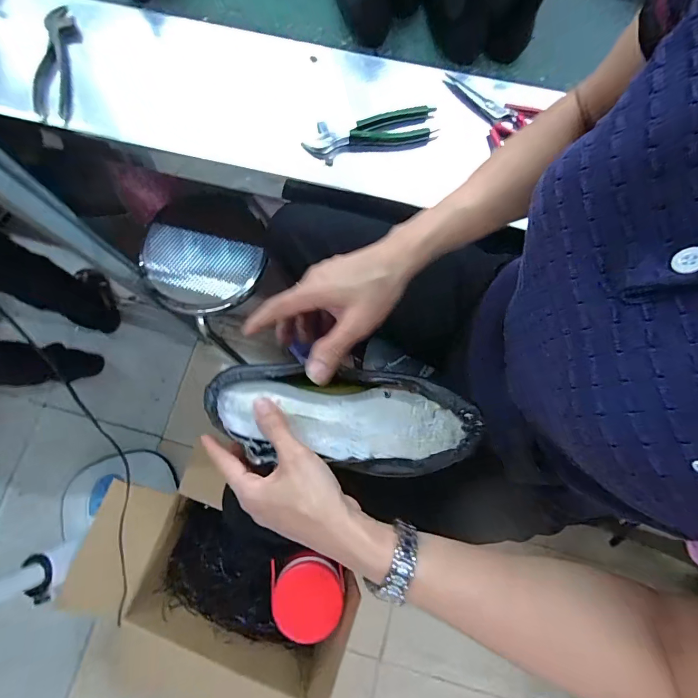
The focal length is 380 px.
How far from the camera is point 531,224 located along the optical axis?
23.5cm

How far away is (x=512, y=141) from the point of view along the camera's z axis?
1.056ft

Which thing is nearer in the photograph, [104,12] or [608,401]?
[608,401]

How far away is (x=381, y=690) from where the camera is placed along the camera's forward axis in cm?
111.7

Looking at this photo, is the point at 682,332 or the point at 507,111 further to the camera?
the point at 507,111

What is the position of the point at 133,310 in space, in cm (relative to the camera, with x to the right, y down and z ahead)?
(-70.9, -13.0, 123.8)

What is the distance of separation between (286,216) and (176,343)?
2.777ft

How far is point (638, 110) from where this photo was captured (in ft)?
0.573

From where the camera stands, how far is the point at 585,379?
0.190m

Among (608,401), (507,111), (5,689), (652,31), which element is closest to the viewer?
(608,401)

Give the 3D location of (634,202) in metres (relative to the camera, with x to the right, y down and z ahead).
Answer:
(0.134, -0.069, 0.178)

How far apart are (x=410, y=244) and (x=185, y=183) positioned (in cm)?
83.6

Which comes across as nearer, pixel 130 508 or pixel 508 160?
pixel 508 160

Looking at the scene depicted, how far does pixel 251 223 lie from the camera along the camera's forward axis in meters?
1.073

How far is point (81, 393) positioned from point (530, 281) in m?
1.355

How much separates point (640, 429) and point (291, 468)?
208 mm

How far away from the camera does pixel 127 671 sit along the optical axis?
1033 millimetres

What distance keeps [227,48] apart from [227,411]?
589 mm

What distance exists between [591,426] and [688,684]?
15.3 cm

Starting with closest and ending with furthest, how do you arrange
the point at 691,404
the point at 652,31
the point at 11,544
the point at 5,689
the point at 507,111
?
the point at 691,404 → the point at 652,31 → the point at 507,111 → the point at 5,689 → the point at 11,544

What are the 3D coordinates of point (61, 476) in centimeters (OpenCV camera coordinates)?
(-89.3, 38.9, 118.6)

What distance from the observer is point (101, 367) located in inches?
47.69

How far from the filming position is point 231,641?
0.959 m
